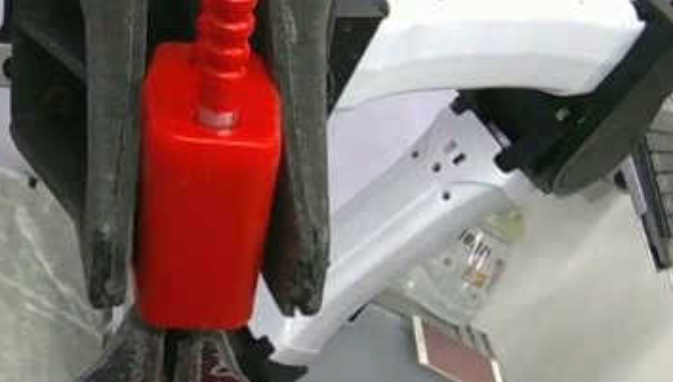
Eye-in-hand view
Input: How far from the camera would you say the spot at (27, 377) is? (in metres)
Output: 0.574 m.
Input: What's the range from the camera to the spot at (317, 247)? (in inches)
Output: 4.4 in.
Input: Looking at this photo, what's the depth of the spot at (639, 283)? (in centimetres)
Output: 143.8 cm.
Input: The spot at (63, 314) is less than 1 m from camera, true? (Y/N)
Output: Y.
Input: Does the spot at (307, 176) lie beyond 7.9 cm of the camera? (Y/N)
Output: Y.
